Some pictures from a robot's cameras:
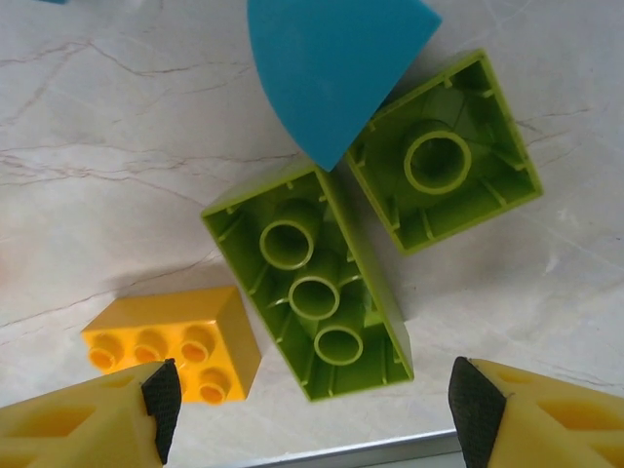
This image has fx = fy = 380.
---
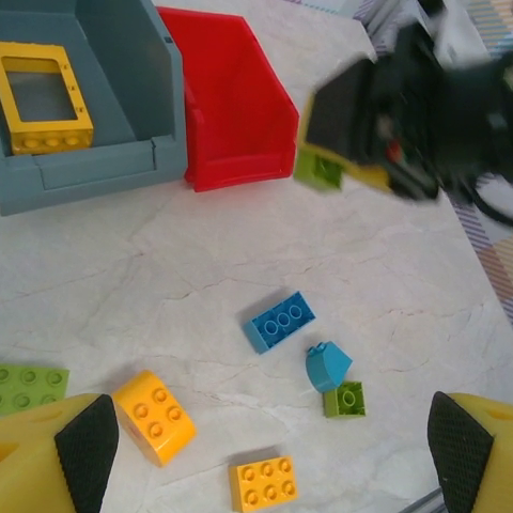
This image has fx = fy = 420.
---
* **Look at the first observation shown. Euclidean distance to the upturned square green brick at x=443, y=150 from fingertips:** 6.2 centimetres
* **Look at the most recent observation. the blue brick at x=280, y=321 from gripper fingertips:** 30.4 centimetres
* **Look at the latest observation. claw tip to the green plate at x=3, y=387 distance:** 25.3 centimetres
